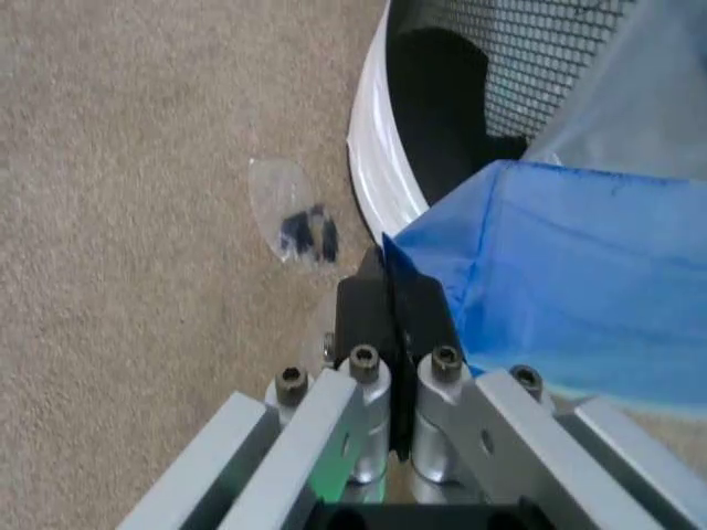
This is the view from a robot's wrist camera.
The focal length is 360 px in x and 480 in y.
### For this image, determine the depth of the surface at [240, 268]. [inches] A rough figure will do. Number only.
15

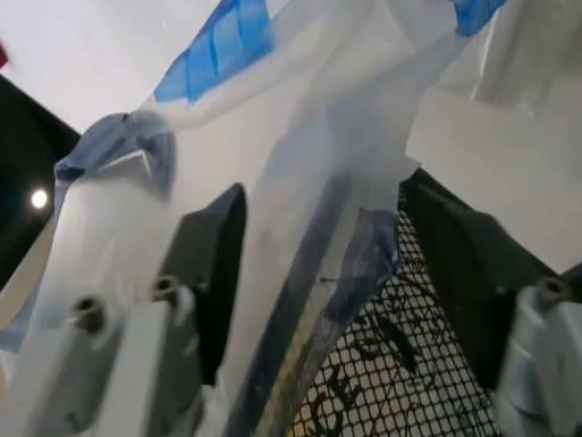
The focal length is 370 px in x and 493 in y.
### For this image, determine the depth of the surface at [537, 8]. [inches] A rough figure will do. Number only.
12

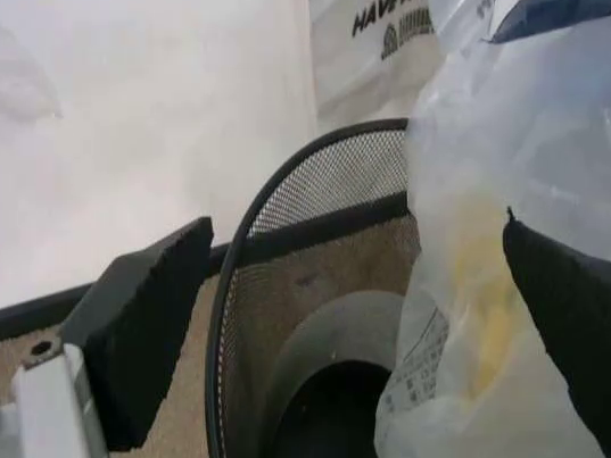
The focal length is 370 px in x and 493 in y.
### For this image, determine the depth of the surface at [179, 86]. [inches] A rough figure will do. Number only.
16

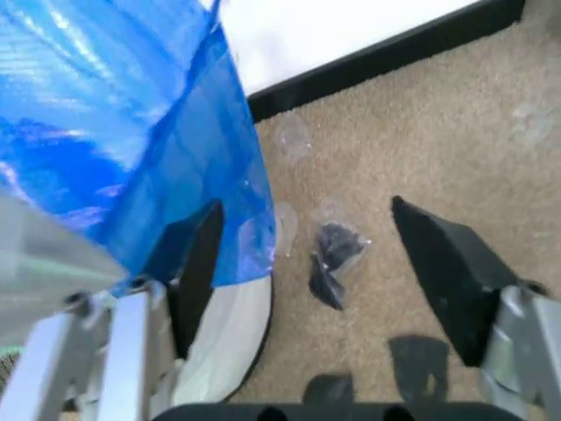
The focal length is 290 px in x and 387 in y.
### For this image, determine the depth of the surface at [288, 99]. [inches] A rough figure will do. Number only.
22

